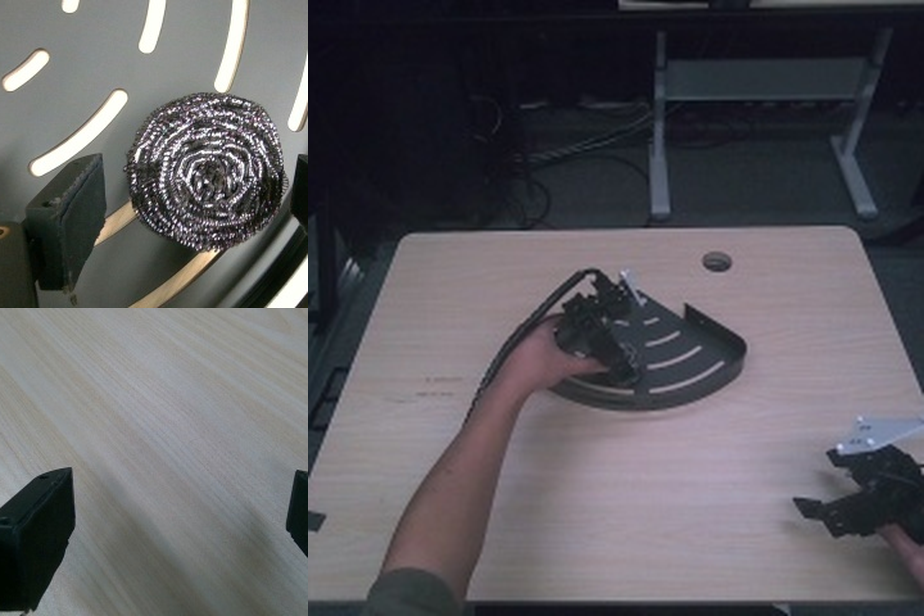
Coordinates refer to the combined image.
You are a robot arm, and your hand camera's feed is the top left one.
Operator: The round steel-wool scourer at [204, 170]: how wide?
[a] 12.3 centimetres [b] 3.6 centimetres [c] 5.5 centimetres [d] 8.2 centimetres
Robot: [c]
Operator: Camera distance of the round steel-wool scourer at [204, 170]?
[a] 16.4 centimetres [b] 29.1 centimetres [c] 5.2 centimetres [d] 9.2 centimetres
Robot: [d]
